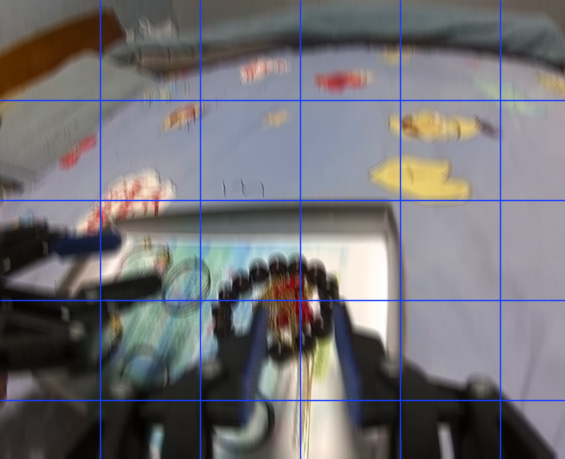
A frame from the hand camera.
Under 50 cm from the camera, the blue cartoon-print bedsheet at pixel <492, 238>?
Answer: yes
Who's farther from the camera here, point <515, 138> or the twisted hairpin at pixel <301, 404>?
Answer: point <515, 138>
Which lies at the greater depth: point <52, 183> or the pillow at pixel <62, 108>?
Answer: the pillow at pixel <62, 108>
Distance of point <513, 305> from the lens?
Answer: 14.5 cm
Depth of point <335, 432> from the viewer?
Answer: 12.7 cm
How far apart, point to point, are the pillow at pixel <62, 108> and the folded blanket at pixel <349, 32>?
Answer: 96.2 cm
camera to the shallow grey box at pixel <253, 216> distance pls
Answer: 23.7 cm
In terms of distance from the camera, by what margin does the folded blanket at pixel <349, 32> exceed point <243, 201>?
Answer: 48.5 cm
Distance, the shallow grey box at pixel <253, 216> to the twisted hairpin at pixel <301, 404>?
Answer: 14.8 cm
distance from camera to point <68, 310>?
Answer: 10.6 cm
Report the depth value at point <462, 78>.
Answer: 47.4 cm
